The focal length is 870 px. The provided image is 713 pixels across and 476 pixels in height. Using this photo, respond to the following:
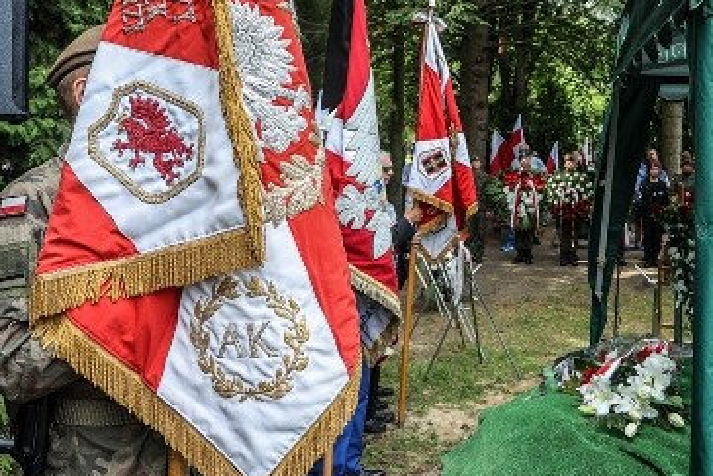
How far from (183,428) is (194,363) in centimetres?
18

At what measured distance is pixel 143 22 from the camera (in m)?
2.50

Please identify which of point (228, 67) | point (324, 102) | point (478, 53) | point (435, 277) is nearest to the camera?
point (228, 67)

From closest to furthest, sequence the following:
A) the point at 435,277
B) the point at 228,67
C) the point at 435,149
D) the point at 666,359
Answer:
1. the point at 228,67
2. the point at 666,359
3. the point at 435,149
4. the point at 435,277

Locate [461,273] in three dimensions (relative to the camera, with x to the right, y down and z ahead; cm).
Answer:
(100, 32, 808)

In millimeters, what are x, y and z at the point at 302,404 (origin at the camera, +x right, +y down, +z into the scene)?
(-140, 467, 2555)

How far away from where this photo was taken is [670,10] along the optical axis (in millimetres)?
3539

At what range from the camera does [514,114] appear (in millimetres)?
19189

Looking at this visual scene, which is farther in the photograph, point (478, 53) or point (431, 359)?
point (478, 53)

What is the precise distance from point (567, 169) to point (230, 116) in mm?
14711

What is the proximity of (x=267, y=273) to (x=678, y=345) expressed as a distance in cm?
470

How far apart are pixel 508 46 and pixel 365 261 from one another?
13.0 metres

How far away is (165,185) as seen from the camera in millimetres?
2466

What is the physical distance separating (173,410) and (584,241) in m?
16.4

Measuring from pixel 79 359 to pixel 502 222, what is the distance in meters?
14.8

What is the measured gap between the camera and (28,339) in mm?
2470

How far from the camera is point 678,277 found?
214 inches

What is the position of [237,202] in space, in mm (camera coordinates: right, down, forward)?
(-313, -102, 2440)

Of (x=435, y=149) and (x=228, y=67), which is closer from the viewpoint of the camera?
(x=228, y=67)

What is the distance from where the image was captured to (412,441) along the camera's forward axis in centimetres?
606

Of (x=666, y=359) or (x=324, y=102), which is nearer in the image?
(x=324, y=102)

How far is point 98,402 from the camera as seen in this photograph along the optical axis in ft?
8.53

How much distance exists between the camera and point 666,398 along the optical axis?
16.6 ft
